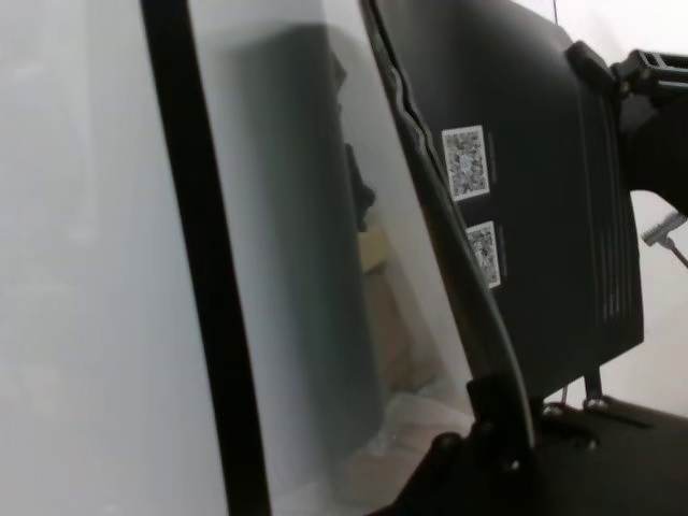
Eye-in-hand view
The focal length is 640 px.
does the camera sit more than 2 metres from the point at x=622, y=18
Answer yes or no. -> No.
